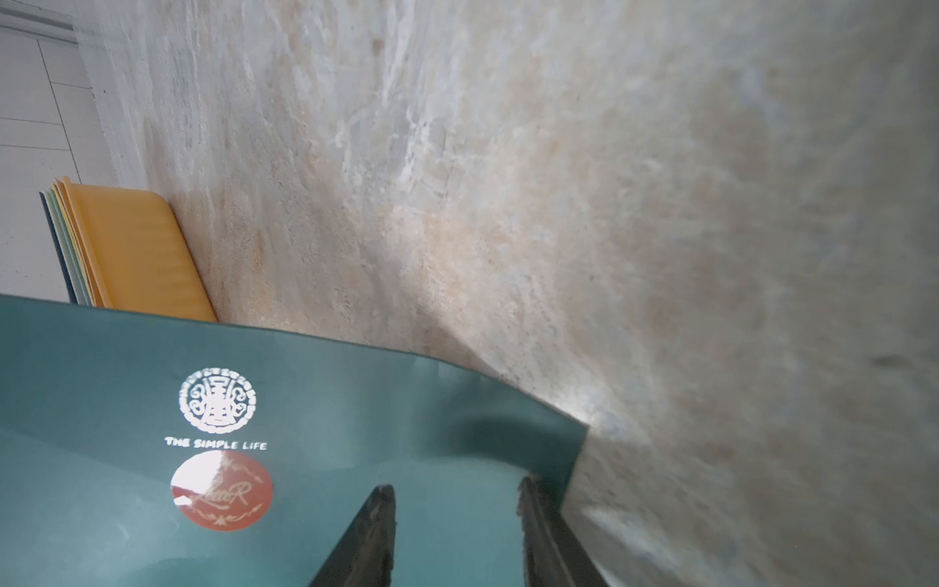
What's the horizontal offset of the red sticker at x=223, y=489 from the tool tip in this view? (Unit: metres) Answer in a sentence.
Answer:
The lateral offset of the red sticker at x=223, y=489 from the gripper fingertips is 0.082 metres to the left.
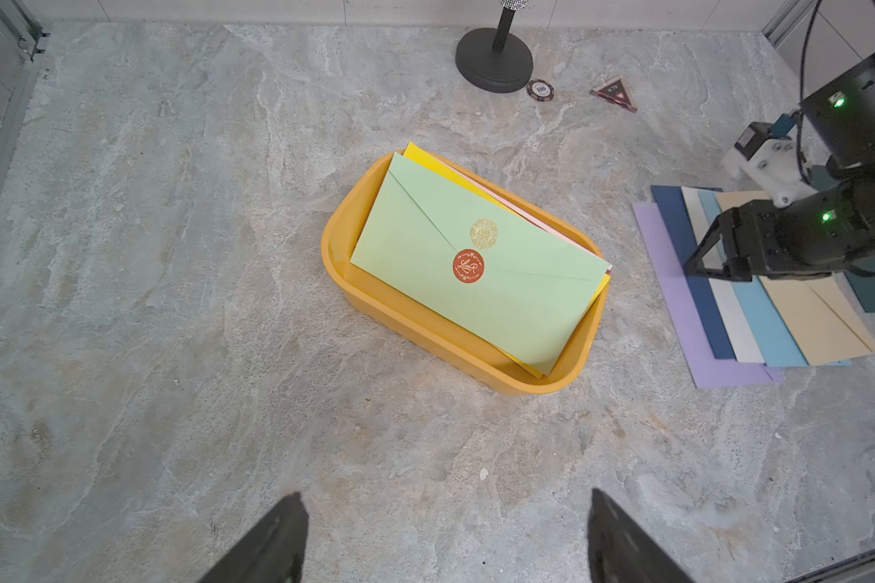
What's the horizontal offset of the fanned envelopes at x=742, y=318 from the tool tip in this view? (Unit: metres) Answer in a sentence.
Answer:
The lateral offset of the fanned envelopes at x=742, y=318 from the gripper fingertips is 0.319 metres to the right.
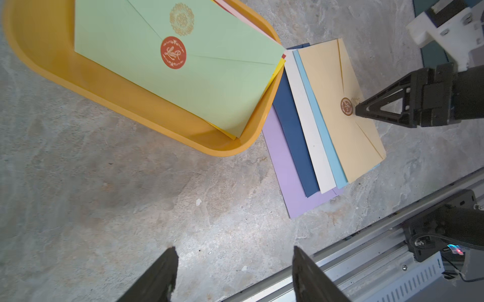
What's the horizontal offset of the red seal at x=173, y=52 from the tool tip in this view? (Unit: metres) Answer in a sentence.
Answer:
The lateral offset of the red seal at x=173, y=52 from the gripper fingertips is 0.071 metres to the left.
